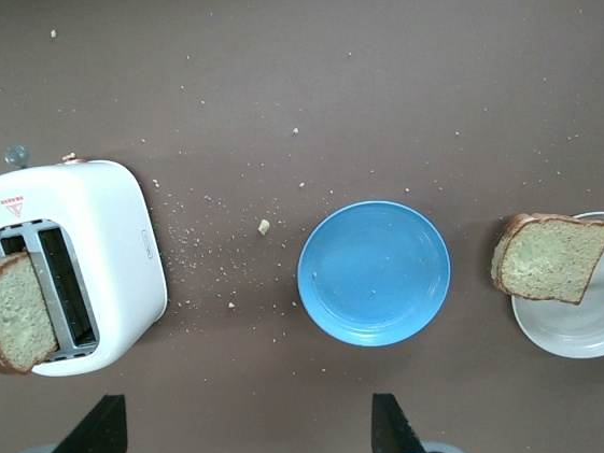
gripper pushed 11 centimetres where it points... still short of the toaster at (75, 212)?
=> yes
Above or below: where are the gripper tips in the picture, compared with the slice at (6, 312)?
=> below
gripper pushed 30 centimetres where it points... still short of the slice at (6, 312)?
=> no
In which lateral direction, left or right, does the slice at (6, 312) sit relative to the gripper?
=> left
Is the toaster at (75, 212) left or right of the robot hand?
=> left
